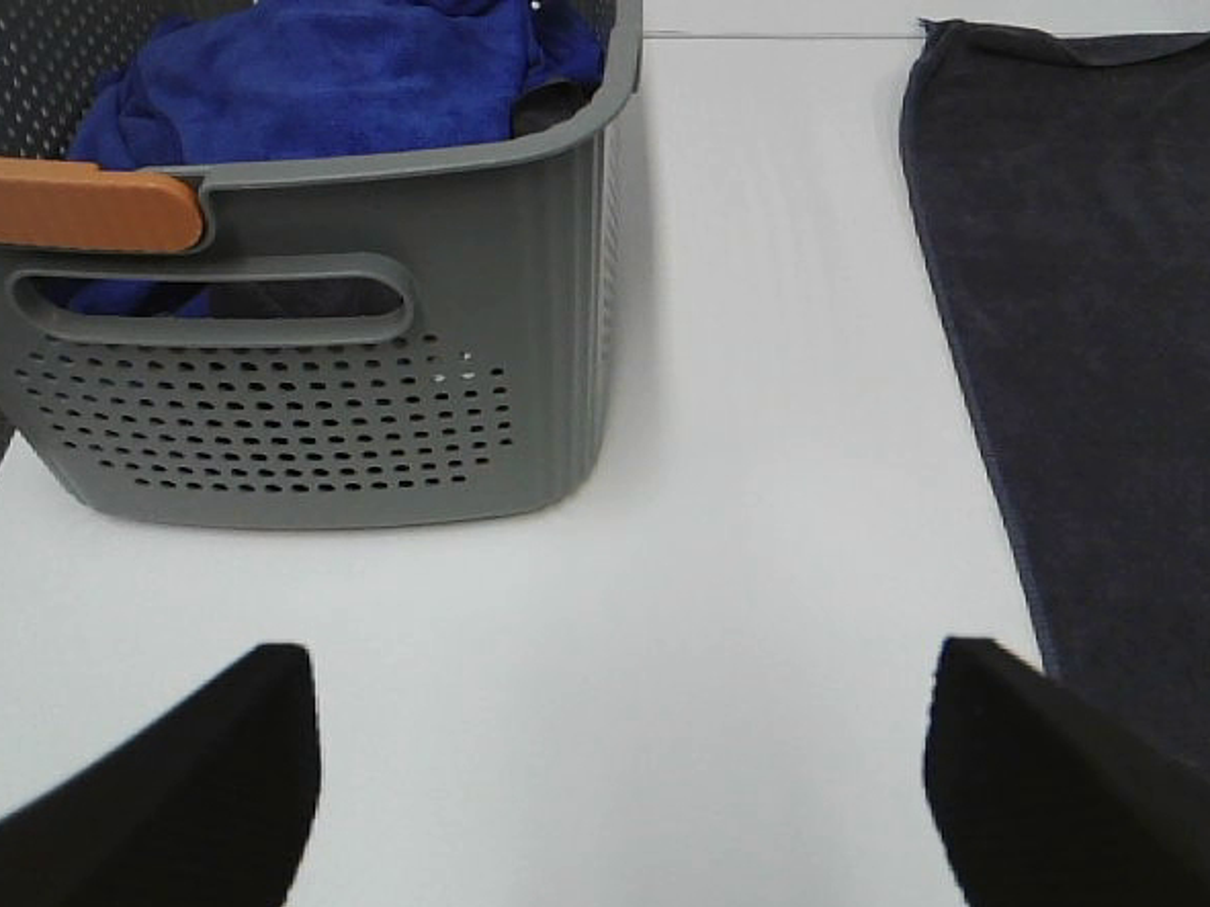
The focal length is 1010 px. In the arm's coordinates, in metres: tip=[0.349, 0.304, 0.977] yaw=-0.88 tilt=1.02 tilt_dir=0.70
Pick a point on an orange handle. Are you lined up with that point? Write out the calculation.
Orange handle: pixel (84, 205)
Spot straight below the gripper: below the image
Offset right in the image ~ -0.145 m
Offset up in the image ~ 0.173 m
Image right, in the arm's axes = (cos(yaw), sin(yaw)) = (cos(-0.88), sin(-0.88)) = (0.637, -0.771)
Image up, in the arm's axes = (-sin(yaw), cos(yaw)) = (0.771, 0.637)
Move = offset right * image right + offset up * image up = -0.145 * (0.637, -0.771) + 0.173 * (0.771, 0.637) = (0.041, 0.222) m
Goal = tip + move = (0.349, 0.304) + (0.041, 0.222) = (0.390, 0.526) m
Distance to move = sqrt(0.041**2 + 0.222**2) = 0.226 m
Lined up (within 0.02 m)? 0.226 >= 0.02, so no
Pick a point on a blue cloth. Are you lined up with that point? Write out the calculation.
Blue cloth: pixel (322, 84)
Spot straight below the gripper: below the image
Offset right in the image ~ -0.133 m
Offset up in the image ~ 0.360 m
Image right, in the arm's axes = (cos(yaw), sin(yaw)) = (cos(-0.88), sin(-0.88)) = (0.637, -0.771)
Image up, in the arm's axes = (-sin(yaw), cos(yaw)) = (0.771, 0.637)
Move = offset right * image right + offset up * image up = -0.133 * (0.637, -0.771) + 0.360 * (0.771, 0.637) = (0.193, 0.332) m
Goal = tip + move = (0.349, 0.304) + (0.193, 0.332) = (0.542, 0.636) m
Distance to move = sqrt(0.193**2 + 0.332**2) = 0.384 m
Lined up (within 0.02 m)? 0.384 >= 0.02, so no
